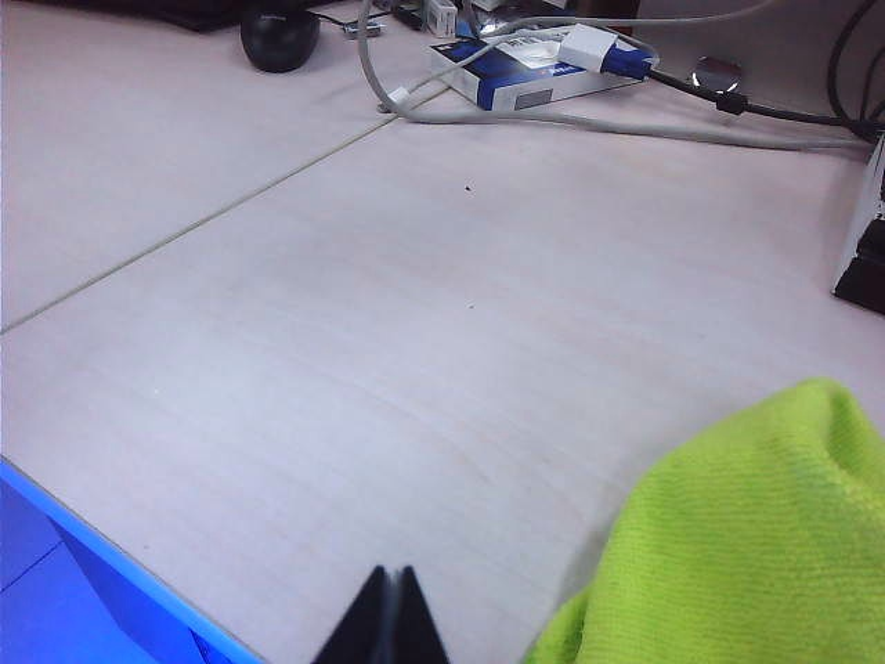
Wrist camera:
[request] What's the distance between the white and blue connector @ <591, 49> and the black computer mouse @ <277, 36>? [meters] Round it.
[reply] 0.26
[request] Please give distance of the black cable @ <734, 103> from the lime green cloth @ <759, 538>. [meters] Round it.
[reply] 0.45
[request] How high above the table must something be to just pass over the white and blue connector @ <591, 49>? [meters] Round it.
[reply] 0.04
